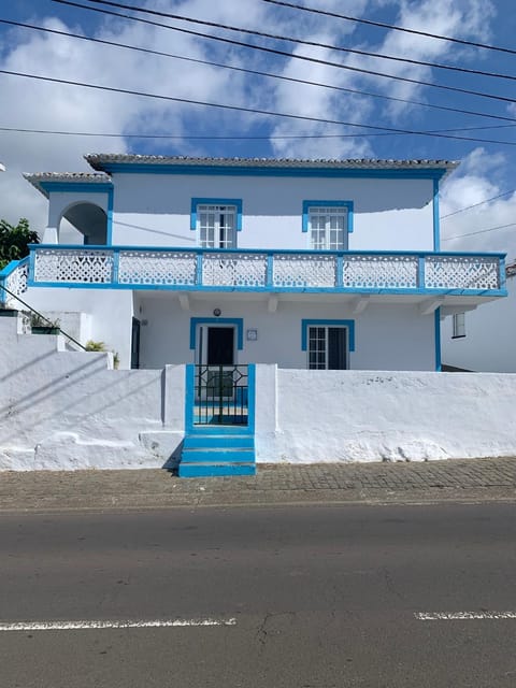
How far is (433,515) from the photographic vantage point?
22.2ft

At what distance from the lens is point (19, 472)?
9234 millimetres

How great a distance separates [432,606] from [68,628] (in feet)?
8.71

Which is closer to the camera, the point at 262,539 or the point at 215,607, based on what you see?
the point at 215,607

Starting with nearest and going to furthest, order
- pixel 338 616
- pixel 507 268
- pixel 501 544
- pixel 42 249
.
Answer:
pixel 338 616, pixel 501 544, pixel 42 249, pixel 507 268

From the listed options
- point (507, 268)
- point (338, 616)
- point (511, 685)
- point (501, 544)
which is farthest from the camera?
point (507, 268)

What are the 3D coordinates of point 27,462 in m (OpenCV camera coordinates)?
(-4.12, 2.12, 9.34)

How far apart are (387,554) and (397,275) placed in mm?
9197

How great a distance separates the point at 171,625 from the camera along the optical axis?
3.69 metres

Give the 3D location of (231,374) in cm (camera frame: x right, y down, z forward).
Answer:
(-53, 62, 1059)

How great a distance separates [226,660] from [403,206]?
13.5 m

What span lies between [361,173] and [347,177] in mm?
396

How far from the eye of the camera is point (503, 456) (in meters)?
10.1

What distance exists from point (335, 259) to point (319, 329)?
2.18m

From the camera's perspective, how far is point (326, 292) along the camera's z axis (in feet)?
43.0

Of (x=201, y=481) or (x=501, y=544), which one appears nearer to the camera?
(x=501, y=544)

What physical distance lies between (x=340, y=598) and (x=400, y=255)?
34.4 ft

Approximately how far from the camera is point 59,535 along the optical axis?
6.00 metres

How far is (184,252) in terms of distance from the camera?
1306 cm

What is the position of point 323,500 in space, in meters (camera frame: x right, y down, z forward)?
(0.95, 2.28, 7.61)

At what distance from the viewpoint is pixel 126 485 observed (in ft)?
27.4

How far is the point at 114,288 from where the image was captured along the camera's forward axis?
1273cm

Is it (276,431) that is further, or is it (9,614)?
(276,431)
